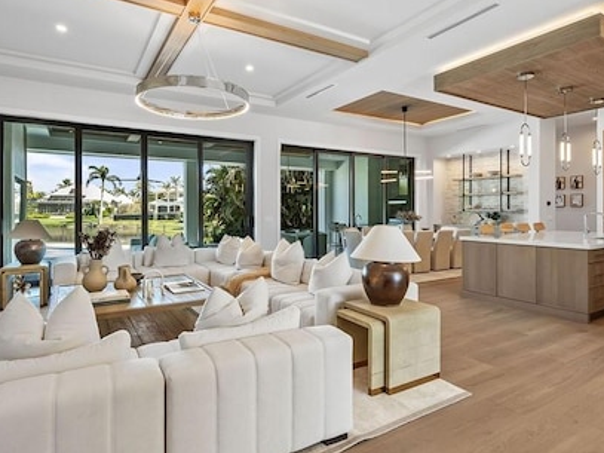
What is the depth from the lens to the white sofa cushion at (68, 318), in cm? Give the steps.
Edges: (79, 285), (79, 344)
Physical size across the view ≈ 27.8 cm
Size in the image = 344 − 285 = 59 px
Focal length ≈ 380 px
Distance from the camera = focal length × physical size / size in the image = 380 × 27.8 / 59 = 179.1 cm
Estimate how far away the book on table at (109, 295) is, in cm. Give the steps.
Edges: (90, 298), (129, 293)
Physical size across the view ≈ 36.6 cm
Size in the image = √((129 − 90)² + (298 − 293)²) = 39 px
Distance from the camera = focal length × physical size / size in the image = 380 × 36.6 / 39 = 356.6 cm
